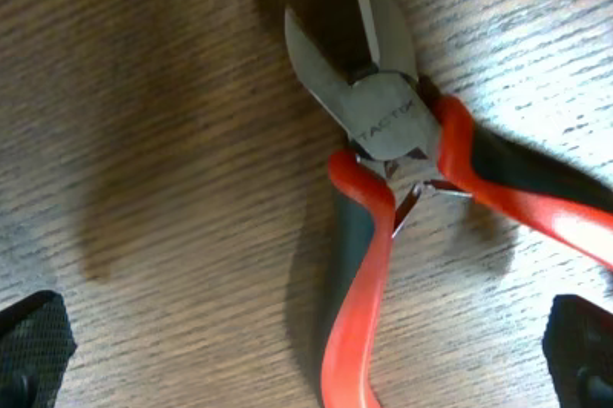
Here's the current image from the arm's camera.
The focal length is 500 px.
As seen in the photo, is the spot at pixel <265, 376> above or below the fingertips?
Below.
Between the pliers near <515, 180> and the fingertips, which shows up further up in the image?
The pliers near <515, 180>.
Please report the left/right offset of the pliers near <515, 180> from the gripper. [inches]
Right 1.4 inches.
